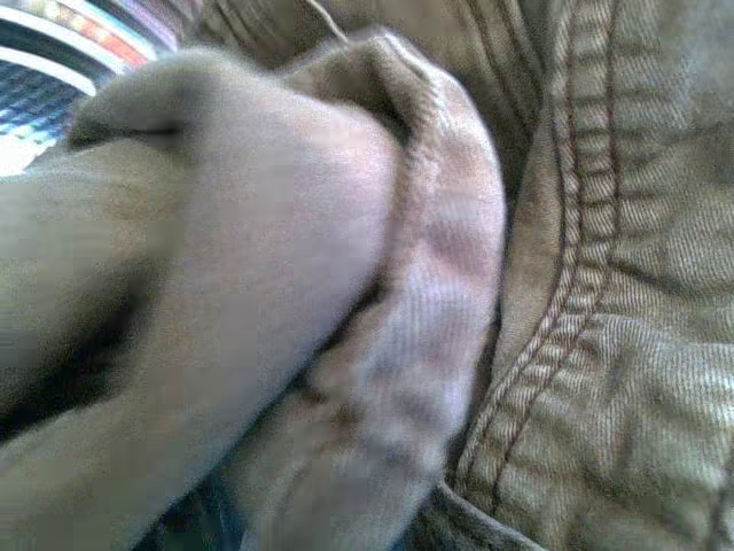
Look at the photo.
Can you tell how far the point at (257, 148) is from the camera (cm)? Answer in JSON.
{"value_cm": 6.4}
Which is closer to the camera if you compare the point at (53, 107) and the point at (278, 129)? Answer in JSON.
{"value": "point at (278, 129)"}
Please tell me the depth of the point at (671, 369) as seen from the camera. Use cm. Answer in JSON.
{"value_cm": 6.3}
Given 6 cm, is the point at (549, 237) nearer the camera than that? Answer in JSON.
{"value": false}
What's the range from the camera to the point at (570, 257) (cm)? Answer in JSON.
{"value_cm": 8.3}
